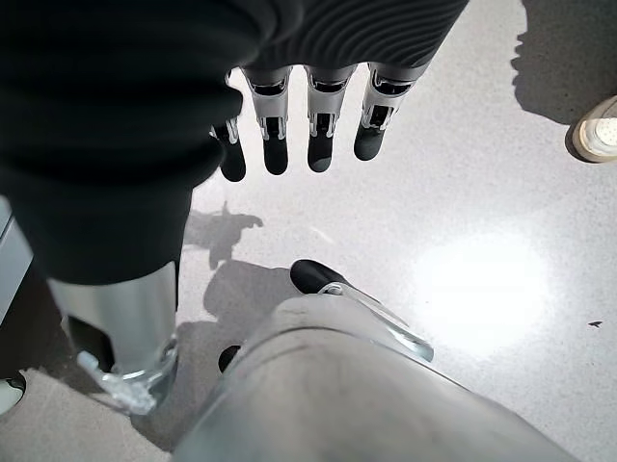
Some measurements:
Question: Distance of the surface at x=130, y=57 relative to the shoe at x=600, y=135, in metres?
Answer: 0.679 m

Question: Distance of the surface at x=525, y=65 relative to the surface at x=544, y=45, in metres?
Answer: 0.055 m

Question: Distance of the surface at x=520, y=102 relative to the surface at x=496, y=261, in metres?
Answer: 0.311 m

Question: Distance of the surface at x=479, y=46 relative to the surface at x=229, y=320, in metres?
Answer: 0.793 m

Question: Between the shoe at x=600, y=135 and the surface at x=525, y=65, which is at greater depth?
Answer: The surface at x=525, y=65

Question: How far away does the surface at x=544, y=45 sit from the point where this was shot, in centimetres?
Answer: 56.8 cm

